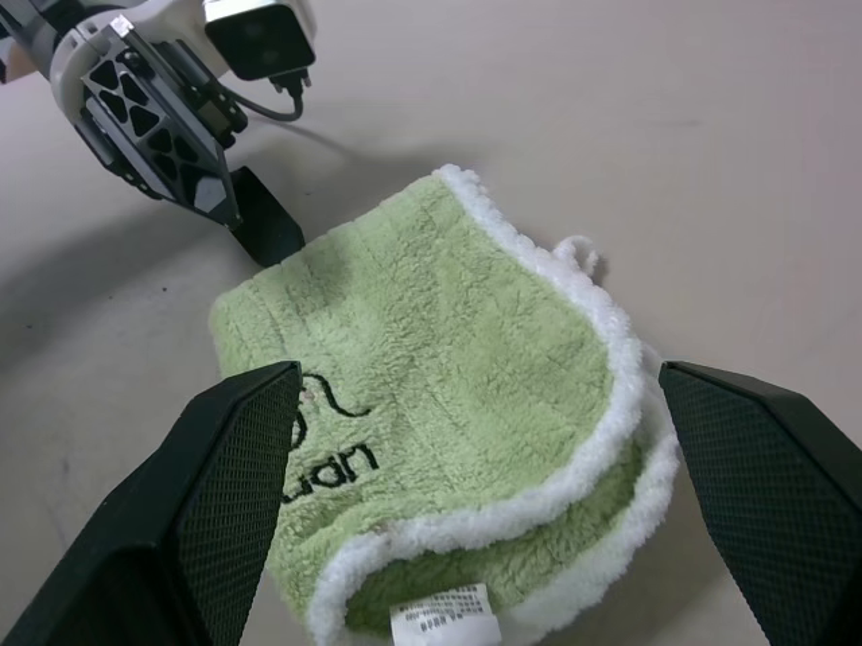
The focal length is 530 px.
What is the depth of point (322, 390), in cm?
17.5
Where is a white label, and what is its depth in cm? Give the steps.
Location: (455, 618)
Edges: (391, 615), (492, 615)
Size in the image = 492 - 391 = 101 px
Actual size ≈ 2.4 cm
Depth = focal length · actual size / size in the image = 530 · 2.4 / 101 = 12.6 cm
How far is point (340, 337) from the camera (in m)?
0.195
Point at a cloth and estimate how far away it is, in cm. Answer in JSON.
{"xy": [482, 431], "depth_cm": 16.2}
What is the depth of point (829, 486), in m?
0.060
